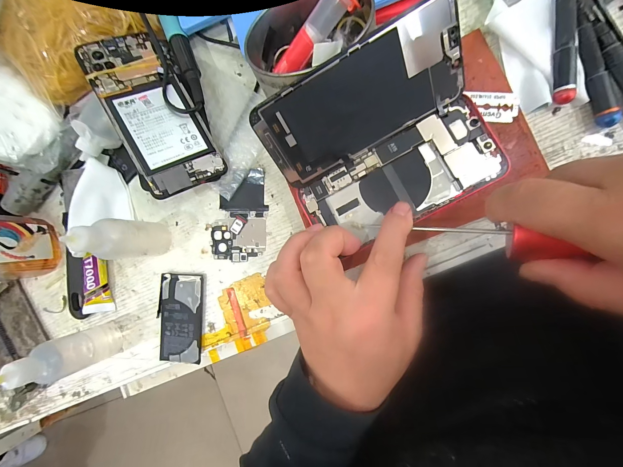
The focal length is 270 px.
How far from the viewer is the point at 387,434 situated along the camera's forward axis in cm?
24.2

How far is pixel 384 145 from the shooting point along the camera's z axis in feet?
0.68

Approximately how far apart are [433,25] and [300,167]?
120mm

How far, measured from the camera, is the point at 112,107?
0.24 metres

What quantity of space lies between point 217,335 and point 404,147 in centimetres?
24.2

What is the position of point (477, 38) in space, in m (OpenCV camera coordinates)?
(0.143, -0.168, 0.234)

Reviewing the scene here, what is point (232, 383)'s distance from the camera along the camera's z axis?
3.585 feet

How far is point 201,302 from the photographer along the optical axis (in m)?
0.27

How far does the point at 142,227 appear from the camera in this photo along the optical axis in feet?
0.81

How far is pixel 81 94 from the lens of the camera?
0.28 m

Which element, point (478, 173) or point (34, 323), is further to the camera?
point (34, 323)

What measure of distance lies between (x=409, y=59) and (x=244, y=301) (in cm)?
23.9

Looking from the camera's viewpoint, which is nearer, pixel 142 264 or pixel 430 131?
pixel 430 131

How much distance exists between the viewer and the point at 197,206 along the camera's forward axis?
10.93 inches

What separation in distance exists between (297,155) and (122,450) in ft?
5.86

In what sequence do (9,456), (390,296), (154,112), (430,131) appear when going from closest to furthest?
(390,296)
(430,131)
(154,112)
(9,456)

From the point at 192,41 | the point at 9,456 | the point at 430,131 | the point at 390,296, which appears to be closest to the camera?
the point at 390,296

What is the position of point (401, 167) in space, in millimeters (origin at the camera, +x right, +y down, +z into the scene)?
(70, -51, 211)

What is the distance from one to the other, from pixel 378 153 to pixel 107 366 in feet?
1.14

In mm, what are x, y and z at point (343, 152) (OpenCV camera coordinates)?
(25, -62, 207)

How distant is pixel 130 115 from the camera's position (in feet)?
0.79

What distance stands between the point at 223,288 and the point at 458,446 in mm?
240

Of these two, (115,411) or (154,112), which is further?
(115,411)
